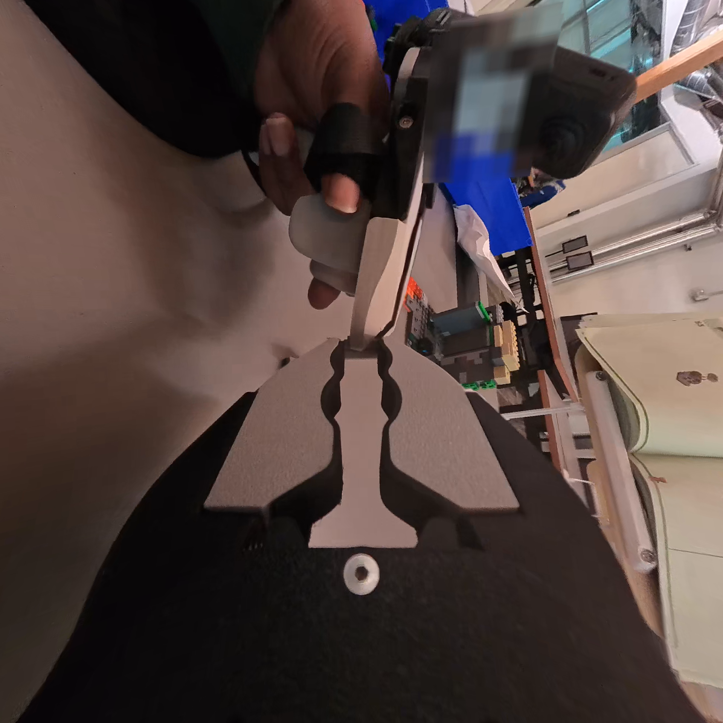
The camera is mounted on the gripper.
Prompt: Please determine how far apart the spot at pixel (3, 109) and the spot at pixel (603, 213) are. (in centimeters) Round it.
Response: 574 centimeters

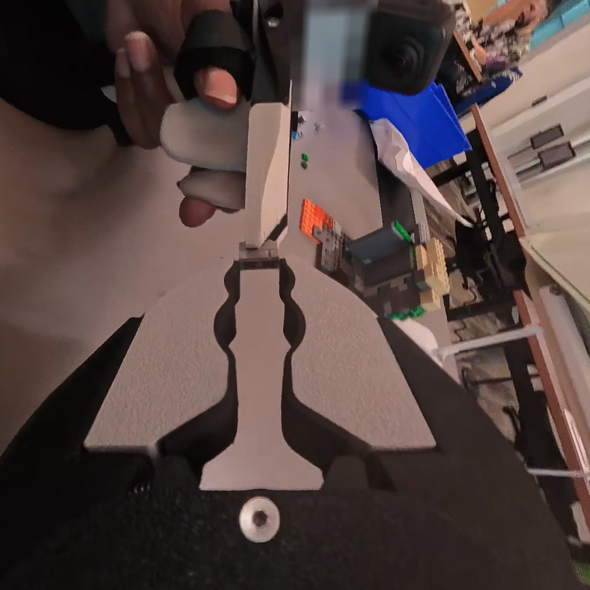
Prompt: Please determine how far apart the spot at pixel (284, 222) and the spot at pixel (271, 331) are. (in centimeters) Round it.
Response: 16 centimeters

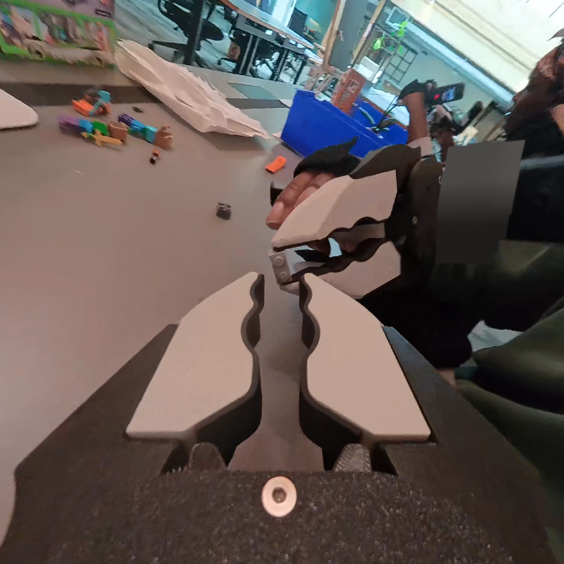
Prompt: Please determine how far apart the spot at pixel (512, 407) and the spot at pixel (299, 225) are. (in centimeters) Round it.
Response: 24 centimeters

